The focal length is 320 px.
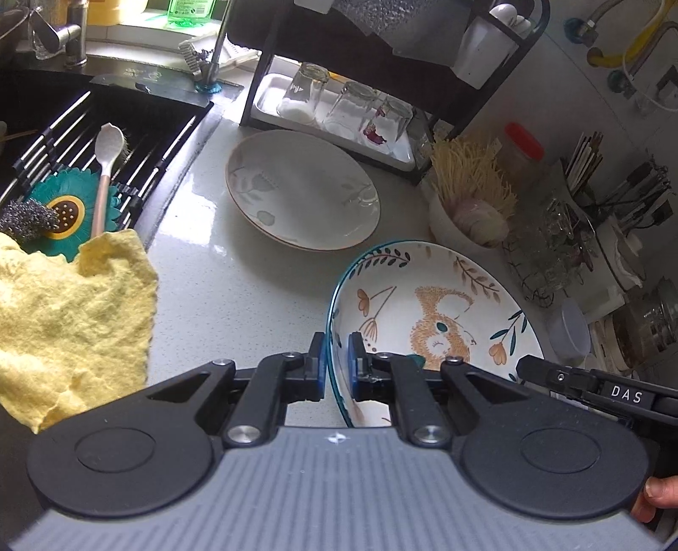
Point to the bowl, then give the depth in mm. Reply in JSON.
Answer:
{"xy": [432, 321], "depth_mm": 216}

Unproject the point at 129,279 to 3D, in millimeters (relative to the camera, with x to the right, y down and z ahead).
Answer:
(-185, 12, 236)

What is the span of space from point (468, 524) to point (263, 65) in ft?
1.381

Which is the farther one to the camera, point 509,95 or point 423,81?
point 509,95

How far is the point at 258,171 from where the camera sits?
1.171 feet

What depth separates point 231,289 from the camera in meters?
0.282

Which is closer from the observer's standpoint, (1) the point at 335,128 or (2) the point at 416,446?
(2) the point at 416,446

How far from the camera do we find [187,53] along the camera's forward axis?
40.0 centimetres

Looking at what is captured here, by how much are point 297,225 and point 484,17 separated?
34.7 centimetres

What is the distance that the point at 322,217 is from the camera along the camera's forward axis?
367 mm

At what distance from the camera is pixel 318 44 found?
363 millimetres

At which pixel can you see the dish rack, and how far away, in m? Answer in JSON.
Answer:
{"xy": [380, 55], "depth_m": 0.359}

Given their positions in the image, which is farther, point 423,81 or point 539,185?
point 539,185

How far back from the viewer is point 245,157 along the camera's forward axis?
1.122 ft

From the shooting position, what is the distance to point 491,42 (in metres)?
0.292

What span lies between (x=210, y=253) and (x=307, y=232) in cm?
10.8

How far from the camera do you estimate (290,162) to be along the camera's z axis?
382 mm

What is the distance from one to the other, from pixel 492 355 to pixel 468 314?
3.8cm

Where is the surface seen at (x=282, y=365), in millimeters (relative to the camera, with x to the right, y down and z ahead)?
(-18, 32, 97)
